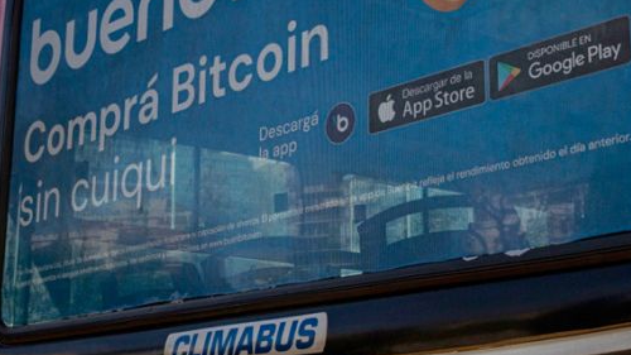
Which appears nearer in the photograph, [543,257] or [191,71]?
[543,257]

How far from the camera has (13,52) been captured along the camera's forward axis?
422 centimetres

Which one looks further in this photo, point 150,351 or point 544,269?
point 150,351

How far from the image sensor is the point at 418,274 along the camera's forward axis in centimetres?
253

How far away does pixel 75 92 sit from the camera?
12.5 feet

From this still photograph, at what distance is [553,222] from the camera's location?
234 centimetres

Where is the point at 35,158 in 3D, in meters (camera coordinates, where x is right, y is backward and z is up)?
(-0.92, -3.93, 0.06)

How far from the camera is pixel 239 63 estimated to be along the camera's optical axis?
3.17 metres

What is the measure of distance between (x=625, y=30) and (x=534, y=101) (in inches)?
8.6

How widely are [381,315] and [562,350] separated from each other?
0.43m

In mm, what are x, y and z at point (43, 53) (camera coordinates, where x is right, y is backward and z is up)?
(-925, -4053, 423)

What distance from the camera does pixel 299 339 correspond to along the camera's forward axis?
271 centimetres

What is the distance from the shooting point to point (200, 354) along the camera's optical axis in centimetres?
296

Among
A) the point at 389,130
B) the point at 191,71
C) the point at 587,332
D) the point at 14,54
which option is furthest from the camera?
the point at 14,54

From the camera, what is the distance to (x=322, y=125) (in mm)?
2850

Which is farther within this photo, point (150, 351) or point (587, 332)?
point (150, 351)

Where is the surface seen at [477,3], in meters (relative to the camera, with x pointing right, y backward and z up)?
(0.34, -2.60, 0.37)

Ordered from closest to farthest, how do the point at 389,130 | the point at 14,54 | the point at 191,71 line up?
the point at 389,130 → the point at 191,71 → the point at 14,54

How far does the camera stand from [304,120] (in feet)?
9.52

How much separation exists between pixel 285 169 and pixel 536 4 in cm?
74

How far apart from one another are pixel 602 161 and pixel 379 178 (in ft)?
1.80

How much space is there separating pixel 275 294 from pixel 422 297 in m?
0.45

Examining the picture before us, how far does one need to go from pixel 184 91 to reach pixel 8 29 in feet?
4.16
